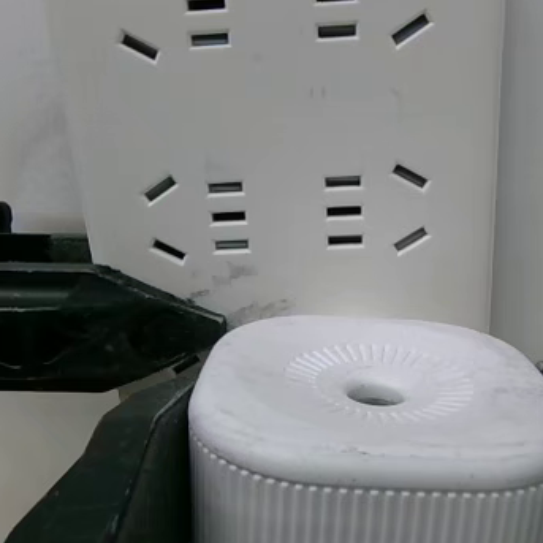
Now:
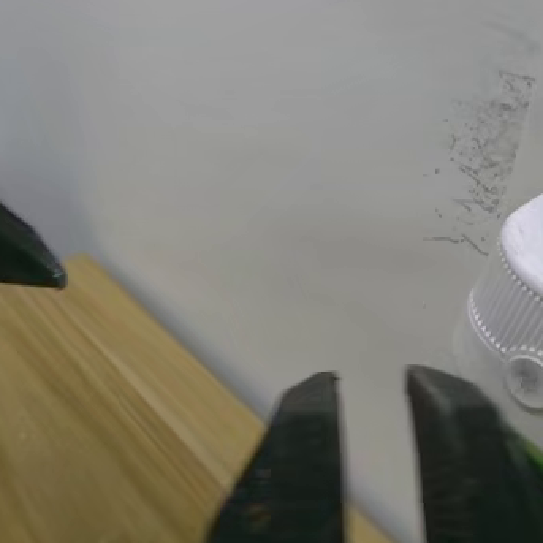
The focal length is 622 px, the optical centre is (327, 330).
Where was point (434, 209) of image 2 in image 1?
hidden
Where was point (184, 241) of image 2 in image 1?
out of view
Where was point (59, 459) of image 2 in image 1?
out of view
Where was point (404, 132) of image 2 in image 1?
hidden
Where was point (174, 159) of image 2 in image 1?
out of view
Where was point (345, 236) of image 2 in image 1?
hidden
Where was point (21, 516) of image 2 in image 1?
out of view
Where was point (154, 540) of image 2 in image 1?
out of view
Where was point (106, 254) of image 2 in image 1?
out of view
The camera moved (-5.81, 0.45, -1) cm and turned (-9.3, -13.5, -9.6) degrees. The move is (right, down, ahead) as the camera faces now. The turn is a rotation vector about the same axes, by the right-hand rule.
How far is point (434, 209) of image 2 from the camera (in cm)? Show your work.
Match in image 1: hidden, so can't triangulate
Estimated depth ≈ 26.6 cm
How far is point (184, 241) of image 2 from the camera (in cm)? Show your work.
Match in image 1: out of view, so can't triangulate
Estimated depth ≈ 46.7 cm
